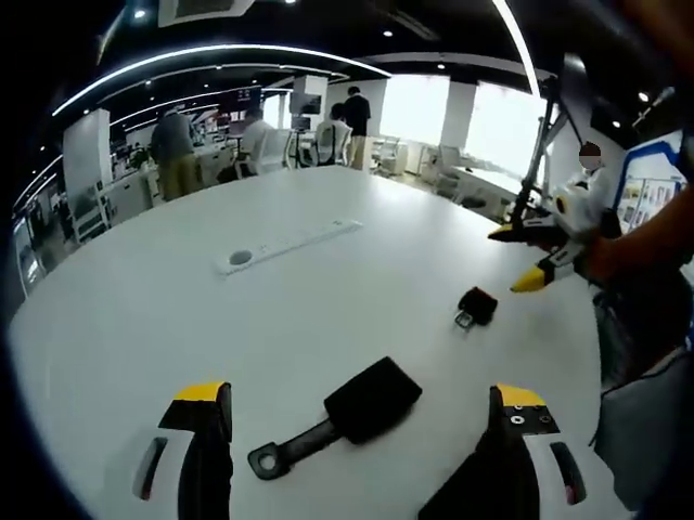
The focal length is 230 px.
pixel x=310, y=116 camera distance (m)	3.51
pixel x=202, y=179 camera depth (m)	2.08
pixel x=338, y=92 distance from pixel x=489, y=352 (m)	6.76
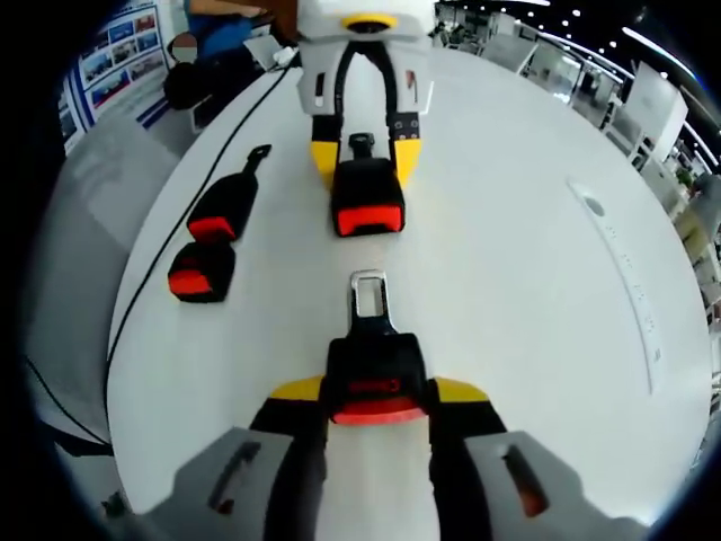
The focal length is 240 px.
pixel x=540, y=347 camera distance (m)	0.13
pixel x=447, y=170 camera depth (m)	0.21
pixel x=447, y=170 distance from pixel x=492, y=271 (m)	0.12
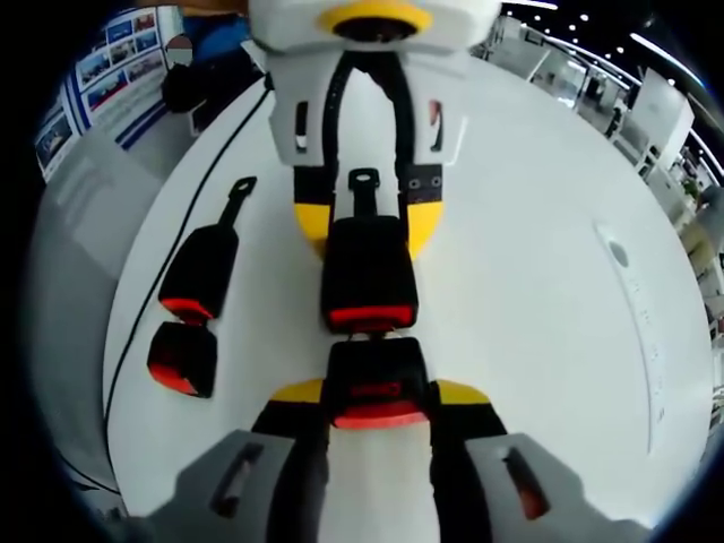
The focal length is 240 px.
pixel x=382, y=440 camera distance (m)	0.11
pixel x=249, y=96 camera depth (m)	0.41
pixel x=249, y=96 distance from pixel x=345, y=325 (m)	0.62
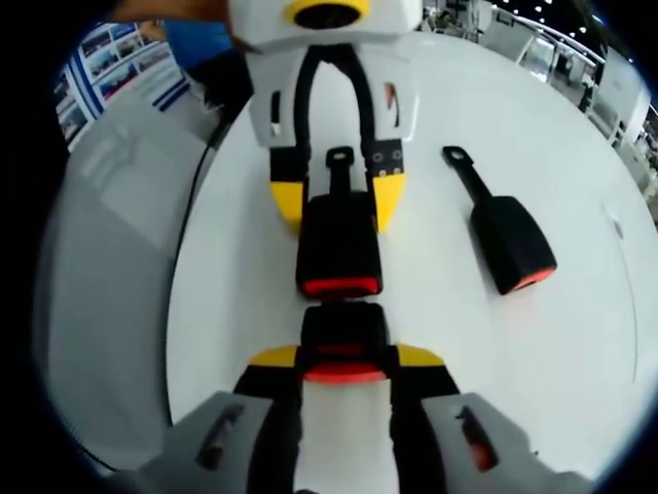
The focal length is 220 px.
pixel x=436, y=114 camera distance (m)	0.22
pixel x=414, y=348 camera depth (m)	0.10
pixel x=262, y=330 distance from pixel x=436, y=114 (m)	0.31
